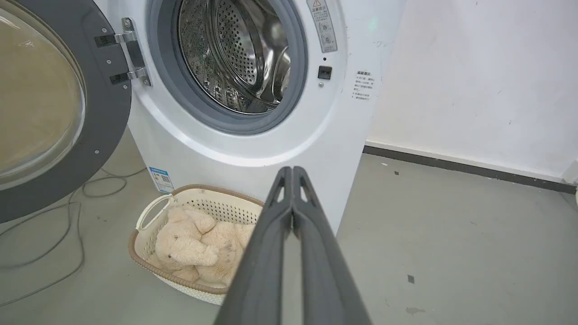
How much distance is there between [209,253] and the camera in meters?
0.477

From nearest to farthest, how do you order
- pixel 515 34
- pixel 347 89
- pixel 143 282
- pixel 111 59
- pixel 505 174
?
1. pixel 347 89
2. pixel 111 59
3. pixel 143 282
4. pixel 515 34
5. pixel 505 174

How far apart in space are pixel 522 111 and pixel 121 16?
1.220 m

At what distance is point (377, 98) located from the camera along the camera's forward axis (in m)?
0.371

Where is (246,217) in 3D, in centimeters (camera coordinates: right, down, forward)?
(-11.7, 15.8, 61.6)

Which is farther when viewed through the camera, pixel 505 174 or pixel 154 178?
pixel 505 174

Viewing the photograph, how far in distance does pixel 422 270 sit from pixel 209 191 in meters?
0.631

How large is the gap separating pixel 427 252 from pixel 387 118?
50.8cm

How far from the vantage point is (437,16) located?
2.174 feet

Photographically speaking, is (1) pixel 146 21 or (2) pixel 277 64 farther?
(2) pixel 277 64

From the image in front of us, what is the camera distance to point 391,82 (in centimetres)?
81.1

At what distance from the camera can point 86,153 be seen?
44.5cm

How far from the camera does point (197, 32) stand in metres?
0.712

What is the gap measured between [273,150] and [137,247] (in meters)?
0.372

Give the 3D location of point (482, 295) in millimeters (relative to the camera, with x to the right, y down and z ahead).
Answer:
(504, 351, 546)

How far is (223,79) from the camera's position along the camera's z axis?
32.07 inches

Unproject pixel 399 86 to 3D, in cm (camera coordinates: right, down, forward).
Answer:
(41.3, -27.5, 81.1)

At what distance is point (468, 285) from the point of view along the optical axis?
567 millimetres

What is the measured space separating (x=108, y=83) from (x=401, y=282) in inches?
32.73

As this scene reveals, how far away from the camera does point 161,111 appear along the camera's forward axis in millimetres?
550

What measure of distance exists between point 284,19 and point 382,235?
647mm

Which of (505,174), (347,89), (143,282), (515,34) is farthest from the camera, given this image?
(505,174)

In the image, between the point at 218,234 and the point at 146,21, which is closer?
the point at 146,21
